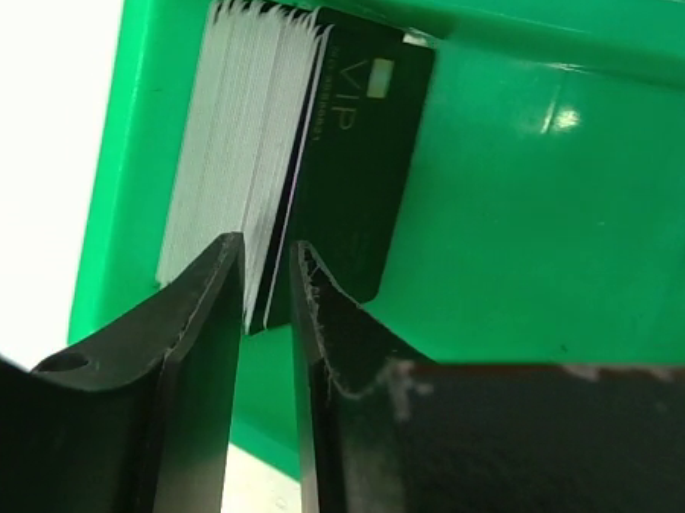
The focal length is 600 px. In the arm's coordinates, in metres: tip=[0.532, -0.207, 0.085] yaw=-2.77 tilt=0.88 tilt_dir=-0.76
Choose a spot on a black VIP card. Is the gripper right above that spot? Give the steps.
Black VIP card: at (366, 148)
Going straight down, the gripper lands at: (280, 245)
Gap right in the picture: about 0.012 m
Gap up in the picture: about 0.025 m
Picture right, in the arm's axes = (cos(yaw), sin(yaw)) = (cos(-2.77), sin(-2.77)) = (-0.932, -0.363)
Picture up, in the arm's axes = (-sin(yaw), cos(yaw)) = (0.363, -0.932)
Move = gap right * picture right + gap up * picture up = 0.012 * (-0.932, -0.363) + 0.025 * (0.363, -0.932) = (-0.002, -0.028) m
Target = tip + move = (0.532, -0.207) + (-0.002, -0.028) = (0.530, -0.235) m
Distance to move = sqrt((-0.002)^2 + (-0.028)^2) = 0.028 m
Lined up (within 0.02 m)? 0.028 >= 0.02, so no
